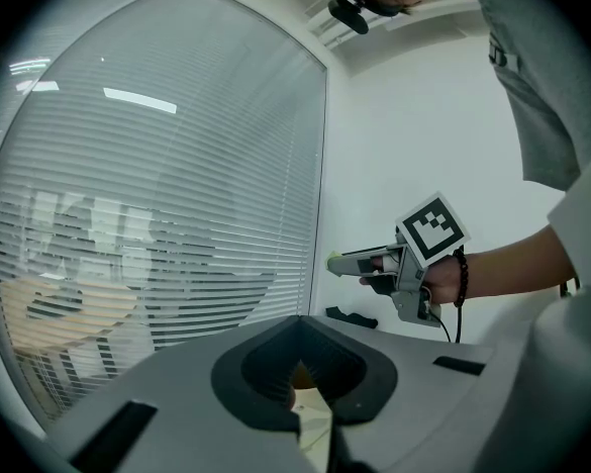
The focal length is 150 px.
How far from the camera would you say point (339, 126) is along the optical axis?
2.551 feet

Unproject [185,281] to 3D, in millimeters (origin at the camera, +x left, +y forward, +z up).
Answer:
(285, 341, -114)

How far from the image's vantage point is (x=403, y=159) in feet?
1.927

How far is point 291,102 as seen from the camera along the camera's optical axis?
0.588 m

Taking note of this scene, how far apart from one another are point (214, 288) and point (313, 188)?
57.9cm

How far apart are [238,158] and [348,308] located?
0.776m

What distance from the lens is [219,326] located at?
0.403m

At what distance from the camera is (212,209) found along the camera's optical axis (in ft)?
1.304

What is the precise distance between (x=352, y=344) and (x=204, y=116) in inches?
23.46

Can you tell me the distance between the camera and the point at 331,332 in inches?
3.01

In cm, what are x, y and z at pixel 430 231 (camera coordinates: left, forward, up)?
(-15.7, 14.0, 0.6)

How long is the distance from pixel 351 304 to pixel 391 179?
0.636 metres

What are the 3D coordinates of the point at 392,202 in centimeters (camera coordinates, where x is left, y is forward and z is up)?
(-43.3, 60.1, 15.5)

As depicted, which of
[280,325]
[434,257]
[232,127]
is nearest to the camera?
[280,325]

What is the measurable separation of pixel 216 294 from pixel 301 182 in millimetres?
534

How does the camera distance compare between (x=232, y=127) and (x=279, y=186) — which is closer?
(x=232, y=127)

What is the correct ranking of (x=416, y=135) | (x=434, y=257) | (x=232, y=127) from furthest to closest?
(x=416, y=135) > (x=232, y=127) > (x=434, y=257)

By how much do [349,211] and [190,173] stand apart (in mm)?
644

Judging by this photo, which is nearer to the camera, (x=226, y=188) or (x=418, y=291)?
(x=418, y=291)

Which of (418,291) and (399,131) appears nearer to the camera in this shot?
(418,291)

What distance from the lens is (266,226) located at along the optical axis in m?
0.526

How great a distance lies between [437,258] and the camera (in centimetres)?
13.3

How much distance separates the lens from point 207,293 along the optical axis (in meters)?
0.383
